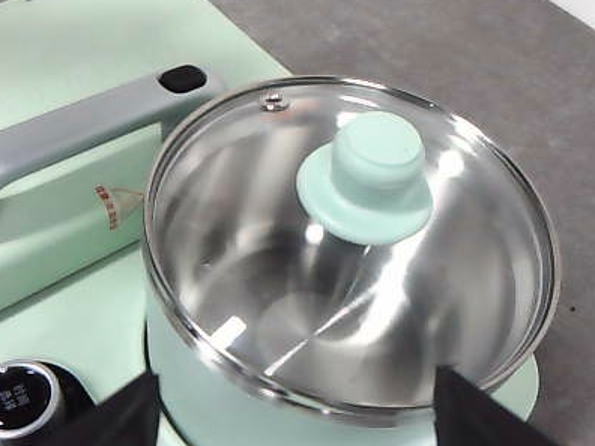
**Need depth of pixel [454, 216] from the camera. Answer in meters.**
0.289m

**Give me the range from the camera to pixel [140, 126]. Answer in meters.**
0.303m

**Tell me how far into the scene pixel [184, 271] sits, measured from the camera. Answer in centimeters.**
26.2cm

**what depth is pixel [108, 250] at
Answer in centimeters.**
32.6cm

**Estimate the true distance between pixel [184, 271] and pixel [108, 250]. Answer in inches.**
3.1in

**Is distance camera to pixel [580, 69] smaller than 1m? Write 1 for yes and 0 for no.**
1

